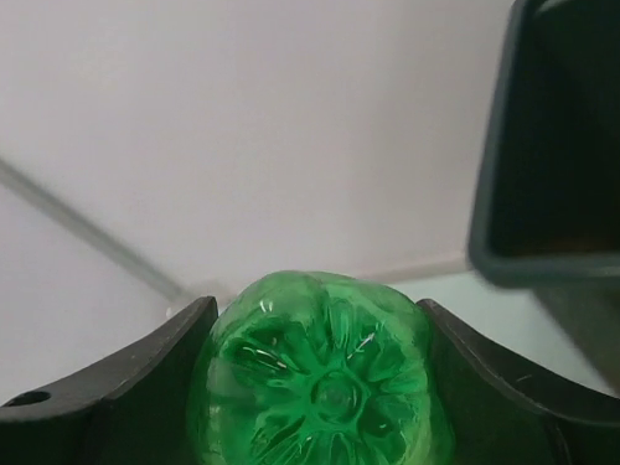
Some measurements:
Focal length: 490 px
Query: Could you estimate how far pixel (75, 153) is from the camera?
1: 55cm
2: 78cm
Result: 2
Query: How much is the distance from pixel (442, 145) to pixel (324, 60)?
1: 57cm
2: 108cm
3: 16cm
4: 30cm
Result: 3
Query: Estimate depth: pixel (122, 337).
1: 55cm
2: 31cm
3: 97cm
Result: 3
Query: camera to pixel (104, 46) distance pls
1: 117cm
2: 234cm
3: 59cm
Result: 3
